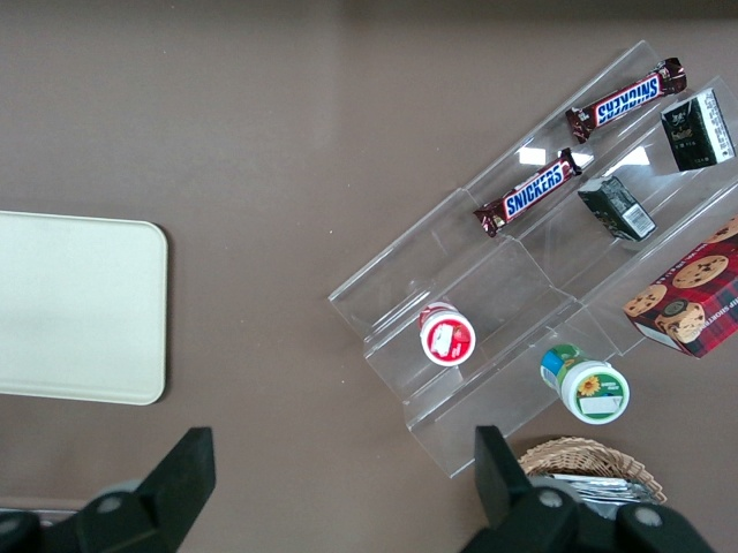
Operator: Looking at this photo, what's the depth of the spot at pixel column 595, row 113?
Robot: approximately 51.9 cm
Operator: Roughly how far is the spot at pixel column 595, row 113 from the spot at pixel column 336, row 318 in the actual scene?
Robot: approximately 39.6 cm
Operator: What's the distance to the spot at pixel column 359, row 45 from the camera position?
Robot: approximately 56.7 cm
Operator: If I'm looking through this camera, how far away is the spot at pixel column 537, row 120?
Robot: approximately 57.3 cm
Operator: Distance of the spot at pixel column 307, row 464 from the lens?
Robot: approximately 63.8 cm
